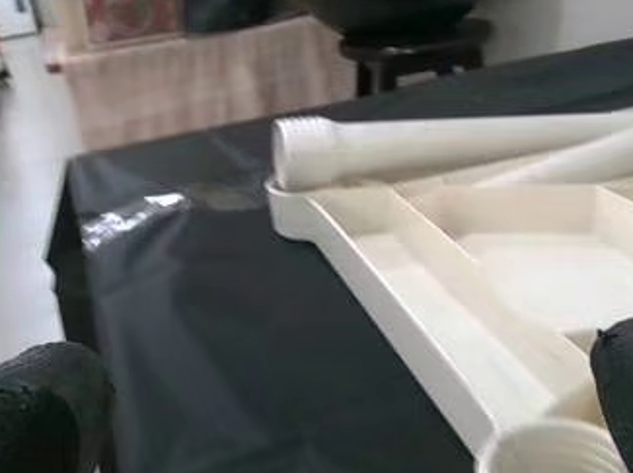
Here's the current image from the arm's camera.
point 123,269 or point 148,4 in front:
point 123,269
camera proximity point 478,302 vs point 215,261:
point 478,302
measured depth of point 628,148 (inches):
21.0
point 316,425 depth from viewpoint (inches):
14.4
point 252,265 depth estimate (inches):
20.7
